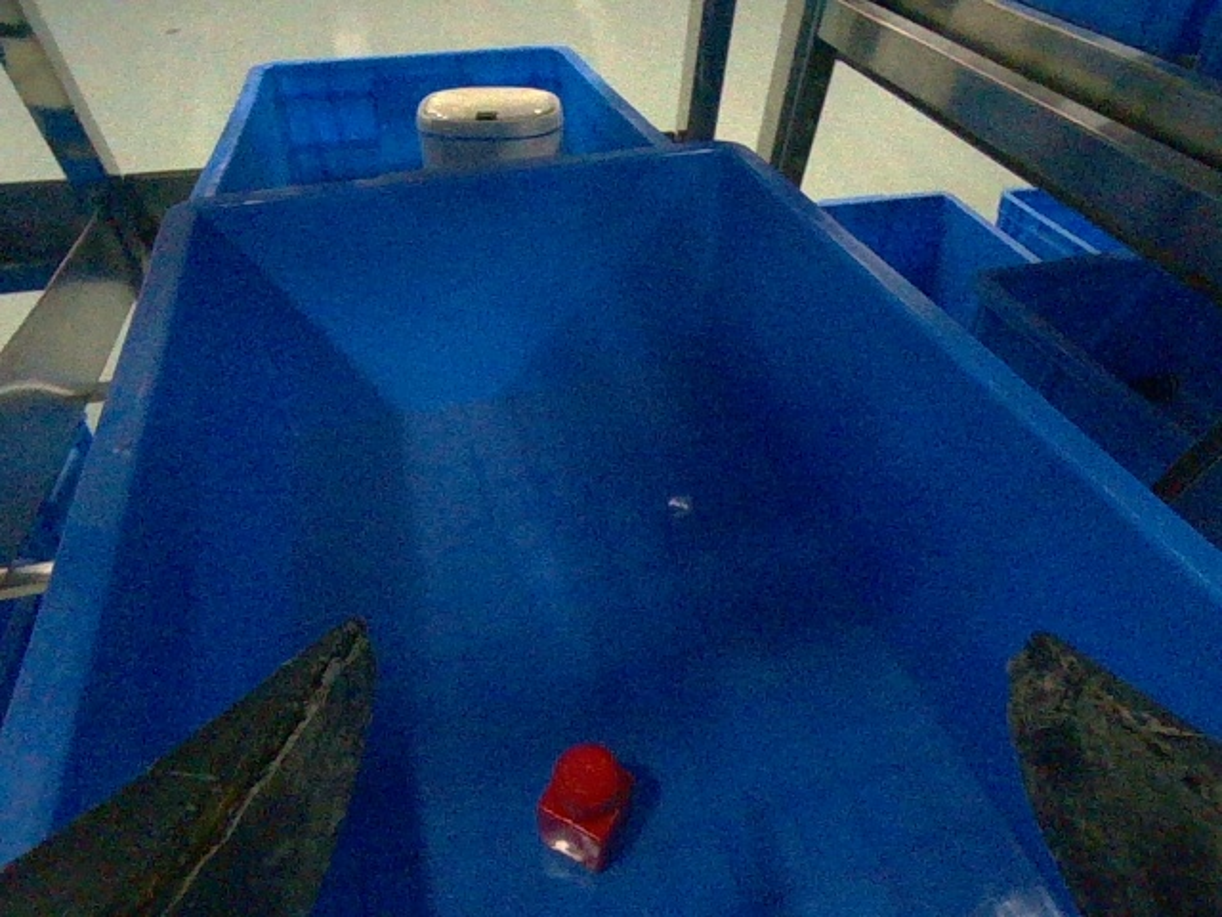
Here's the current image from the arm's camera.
What's the small red block seen at (x=587, y=809)'s width? A rough figure will do. Tell me briefly.
Looks like 33 mm.
How far from the small red block seen at (x=587, y=809) is the blue crate seen at (x=575, y=440)? A rough figure will do. Tell me briefly.
roughly 286 mm
what is distance of the small red block seen at (x=587, y=809) to the camera
A rough figure will do. Tell me briefly.
Around 300 mm.
